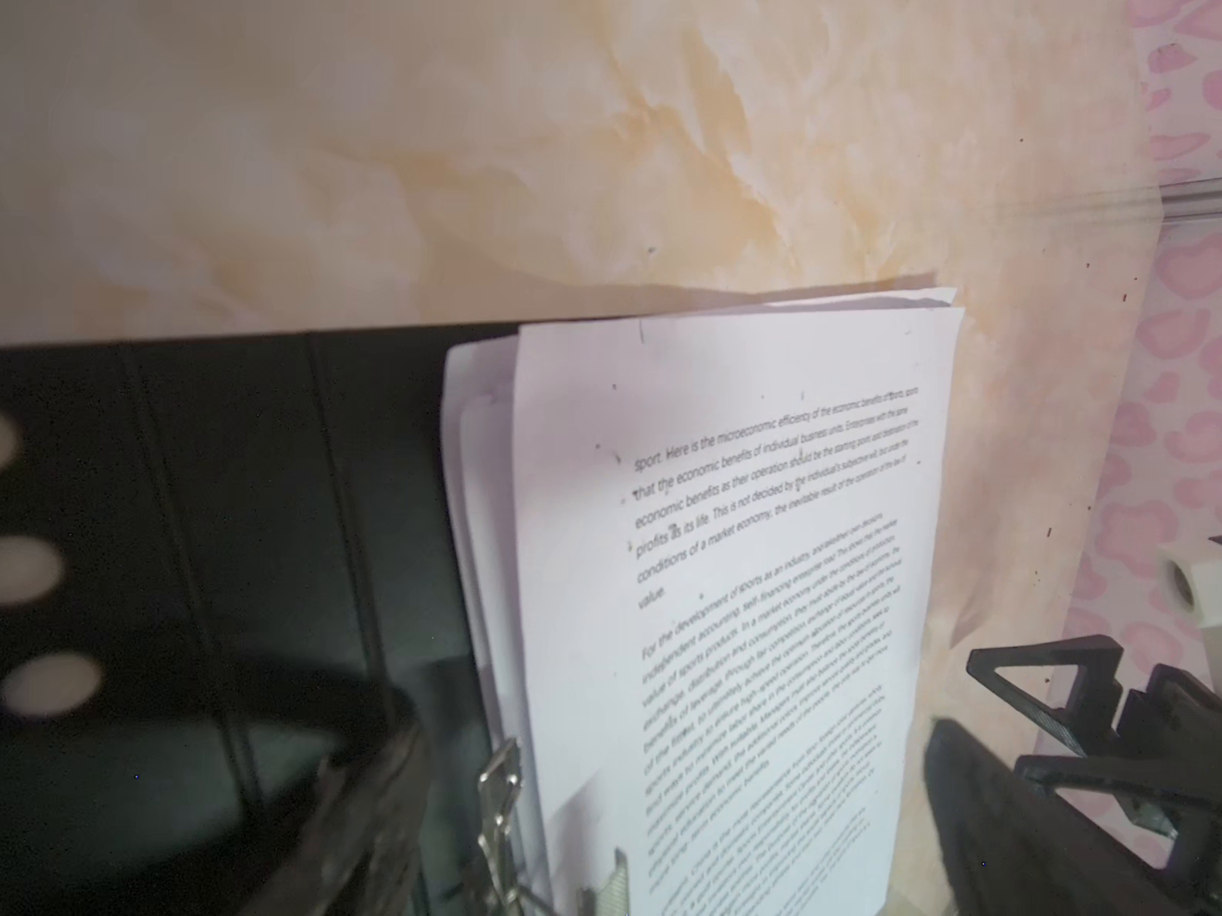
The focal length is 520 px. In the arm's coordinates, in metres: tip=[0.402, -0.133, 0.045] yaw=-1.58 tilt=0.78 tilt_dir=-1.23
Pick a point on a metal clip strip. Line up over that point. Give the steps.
Metal clip strip: pixel (503, 816)
Spot straight below the gripper: (580, 676)
Error right in the image ~ -0.019 m
Error up in the image ~ -0.022 m
Image right, in the arm's axes = (cos(yaw), sin(yaw)) = (cos(-1.58), sin(-1.58)) = (-0.009, -1.000)
Image up, in the arm's axes = (-sin(yaw), cos(yaw)) = (1.000, -0.009)
Move = error right * image right + error up * image up = -0.019 * (-0.009, -1.000) + (-0.022) * (1.000, -0.009) = (-0.022, 0.019) m
Goal = tip + move = (0.402, -0.133) + (-0.022, 0.019) = (0.380, -0.114) m
Length of the move = sqrt((-0.022)**2 + 0.019**2) = 0.029 m
Lined up before moving (within 0.02 m)? 0.029 >= 0.02, so no
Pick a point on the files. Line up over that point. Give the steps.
Files: pixel (736, 590)
Spot straight below the gripper: (580, 676)
Error right in the image ~ 0.056 m
Error up in the image ~ 0.000 m
Image right, in the arm's axes = (cos(yaw), sin(yaw)) = (cos(-1.58), sin(-1.58)) = (-0.009, -1.000)
Image up, in the arm's axes = (-sin(yaw), cos(yaw)) = (1.000, -0.009)
Move = error right * image right + error up * image up = 0.056 * (-0.009, -1.000) + 0.000 * (1.000, -0.009) = (-0.001, -0.056) m
Goal = tip + move = (0.402, -0.133) + (-0.001, -0.056) = (0.401, -0.189) m
Length of the move = sqrt((-0.001)**2 + (-0.056)**2) = 0.056 m
Lined up before moving (within 0.02 m)? 0.056 >= 0.02, so no
